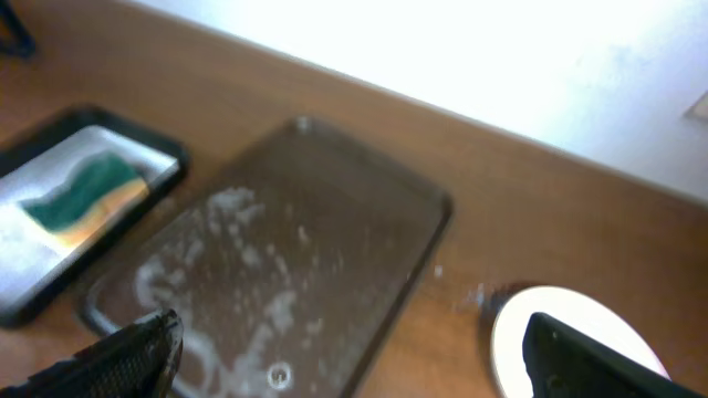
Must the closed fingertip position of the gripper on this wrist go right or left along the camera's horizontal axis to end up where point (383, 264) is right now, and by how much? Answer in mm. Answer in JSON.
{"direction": "right", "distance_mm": 41}

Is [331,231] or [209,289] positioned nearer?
[209,289]

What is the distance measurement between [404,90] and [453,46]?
12.2cm

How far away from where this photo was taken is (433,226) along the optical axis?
500 mm

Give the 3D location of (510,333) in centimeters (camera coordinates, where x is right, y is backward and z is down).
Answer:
(18.2, -40.7, 15.5)

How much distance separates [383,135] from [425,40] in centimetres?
18.5

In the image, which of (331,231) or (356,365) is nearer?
(356,365)

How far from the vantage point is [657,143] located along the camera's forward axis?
0.600 m

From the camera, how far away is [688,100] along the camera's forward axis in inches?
21.44

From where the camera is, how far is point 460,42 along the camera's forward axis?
1.995 ft

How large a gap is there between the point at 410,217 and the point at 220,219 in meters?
0.253

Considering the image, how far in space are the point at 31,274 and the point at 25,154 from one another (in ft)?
0.609

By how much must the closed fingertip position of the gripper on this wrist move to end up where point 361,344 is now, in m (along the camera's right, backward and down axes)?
(0.011, -0.282, 0.120)

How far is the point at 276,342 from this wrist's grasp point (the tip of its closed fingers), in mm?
302

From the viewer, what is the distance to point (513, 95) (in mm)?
635

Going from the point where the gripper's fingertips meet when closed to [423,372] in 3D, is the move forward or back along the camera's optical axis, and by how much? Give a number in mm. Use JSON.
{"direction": "forward", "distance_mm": 273}

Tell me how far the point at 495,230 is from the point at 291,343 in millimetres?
322

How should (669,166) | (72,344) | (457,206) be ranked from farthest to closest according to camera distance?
(669,166) → (457,206) → (72,344)

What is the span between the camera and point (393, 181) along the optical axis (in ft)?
1.792

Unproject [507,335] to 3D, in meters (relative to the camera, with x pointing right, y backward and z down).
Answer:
(0.177, -0.403, 0.156)

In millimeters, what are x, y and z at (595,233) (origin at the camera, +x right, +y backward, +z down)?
(373, -542, 55)

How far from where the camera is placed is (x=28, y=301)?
0.339 m

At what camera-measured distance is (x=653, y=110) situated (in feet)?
1.871

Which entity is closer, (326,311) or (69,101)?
(326,311)

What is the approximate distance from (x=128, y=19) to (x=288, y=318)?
726mm

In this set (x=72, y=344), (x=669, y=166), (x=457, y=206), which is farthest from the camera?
(x=669, y=166)

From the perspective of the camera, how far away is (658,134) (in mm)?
591
